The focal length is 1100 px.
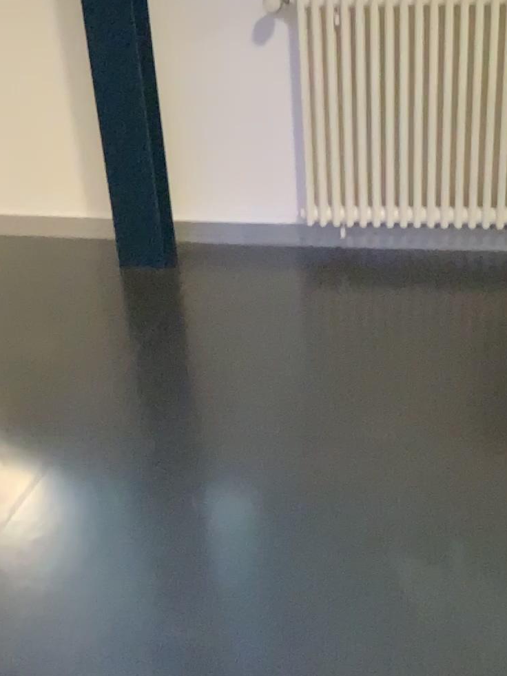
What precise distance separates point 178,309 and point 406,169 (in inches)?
34.7

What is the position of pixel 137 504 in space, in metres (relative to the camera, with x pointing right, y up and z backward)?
(-0.26, -0.38, -2.51)

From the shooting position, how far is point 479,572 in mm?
2182

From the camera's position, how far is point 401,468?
8.39 feet

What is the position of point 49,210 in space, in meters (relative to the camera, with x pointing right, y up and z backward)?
(-0.75, 0.46, -4.18)

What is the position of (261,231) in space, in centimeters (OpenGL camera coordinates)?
(3, 37, -396)

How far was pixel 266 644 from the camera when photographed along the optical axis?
2.04 meters

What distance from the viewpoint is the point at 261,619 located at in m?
2.11

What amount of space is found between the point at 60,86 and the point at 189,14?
20.9 inches

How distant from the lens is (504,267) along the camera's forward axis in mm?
3655

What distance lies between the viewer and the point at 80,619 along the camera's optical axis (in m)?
2.15

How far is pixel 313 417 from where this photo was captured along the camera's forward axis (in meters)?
2.82

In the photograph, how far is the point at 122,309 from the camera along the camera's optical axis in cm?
356

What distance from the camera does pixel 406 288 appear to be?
3593 mm
